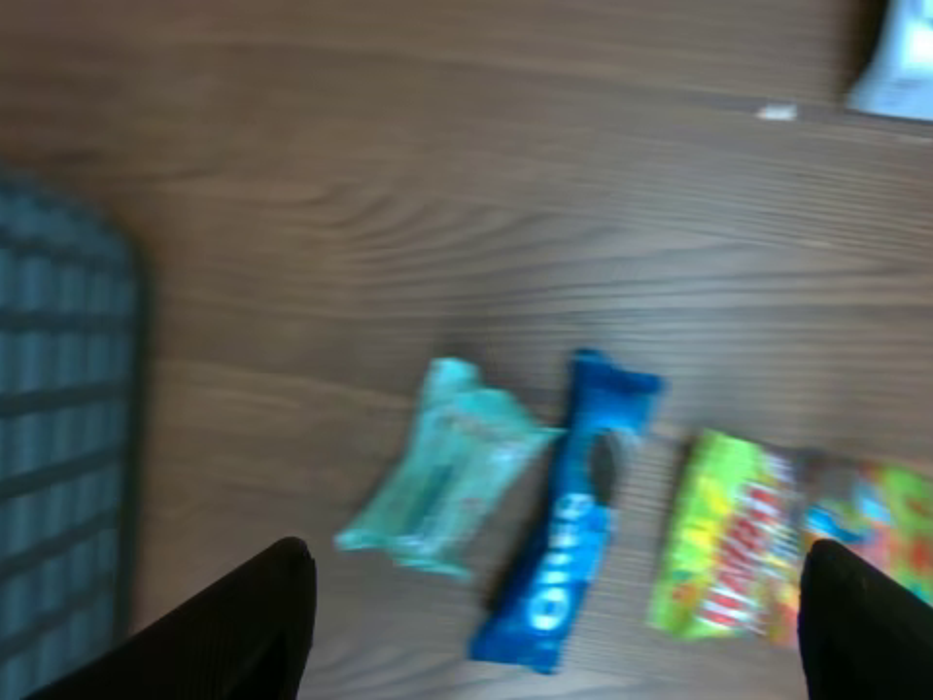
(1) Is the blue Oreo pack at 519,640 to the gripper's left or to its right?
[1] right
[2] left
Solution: 2
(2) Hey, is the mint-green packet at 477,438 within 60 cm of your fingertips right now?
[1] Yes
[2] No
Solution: 1
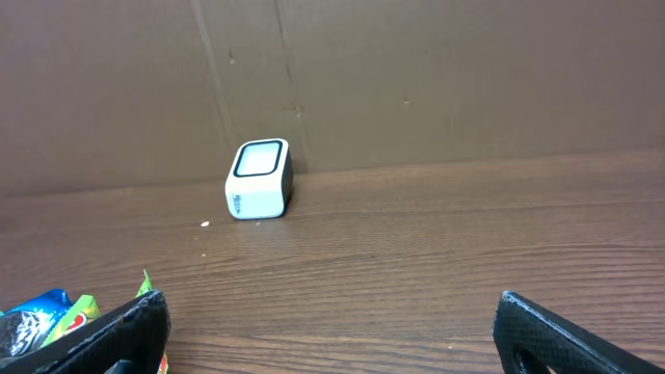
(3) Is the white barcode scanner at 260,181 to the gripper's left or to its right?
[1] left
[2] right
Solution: 1
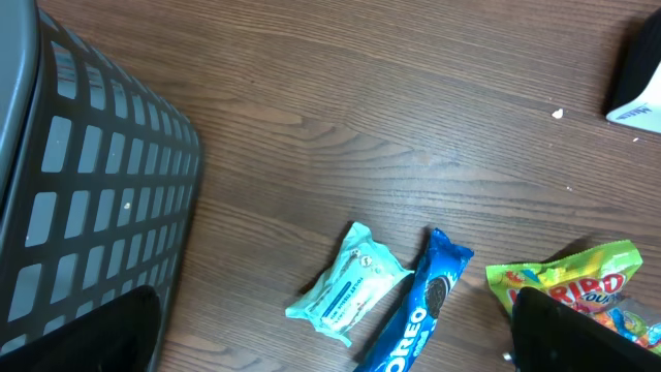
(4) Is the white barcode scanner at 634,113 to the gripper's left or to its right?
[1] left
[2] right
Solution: 2
